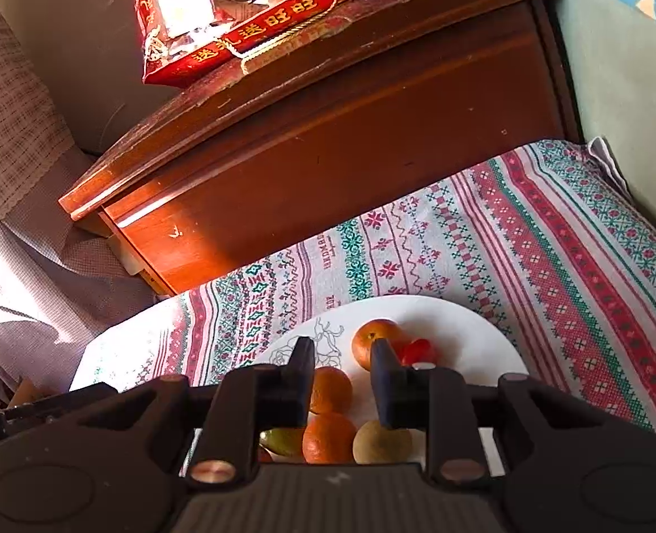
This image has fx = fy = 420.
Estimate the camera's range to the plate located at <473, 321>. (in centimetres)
About 23.1 cm
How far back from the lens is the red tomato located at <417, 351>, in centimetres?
About 22.8 cm
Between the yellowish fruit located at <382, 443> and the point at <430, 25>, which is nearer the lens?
The yellowish fruit located at <382, 443>
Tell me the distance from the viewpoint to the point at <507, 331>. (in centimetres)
About 23.0 cm
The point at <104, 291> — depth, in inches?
About 23.2 in
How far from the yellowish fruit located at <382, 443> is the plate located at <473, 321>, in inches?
About 3.5 in
